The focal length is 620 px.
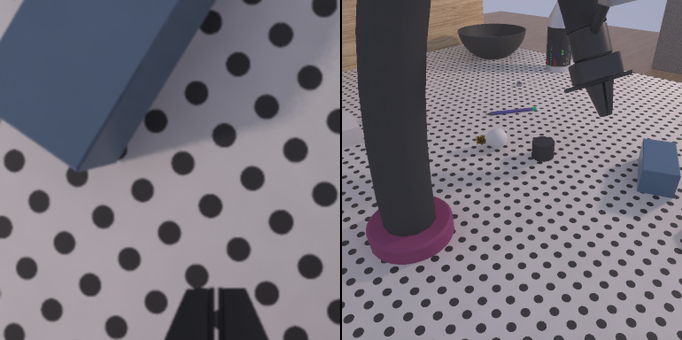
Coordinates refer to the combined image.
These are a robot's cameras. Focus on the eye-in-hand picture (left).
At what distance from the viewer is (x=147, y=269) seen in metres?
0.23

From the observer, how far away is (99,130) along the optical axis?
0.19m

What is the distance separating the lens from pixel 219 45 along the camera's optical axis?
0.690ft

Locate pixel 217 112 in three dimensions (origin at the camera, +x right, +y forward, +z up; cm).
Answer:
(1.7, 21.3, 2.0)

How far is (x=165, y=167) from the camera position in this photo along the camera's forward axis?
21.9 centimetres

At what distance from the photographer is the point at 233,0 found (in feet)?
0.68

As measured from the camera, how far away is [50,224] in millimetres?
233

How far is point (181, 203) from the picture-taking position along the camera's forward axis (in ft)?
0.72

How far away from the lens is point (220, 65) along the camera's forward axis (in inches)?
8.30
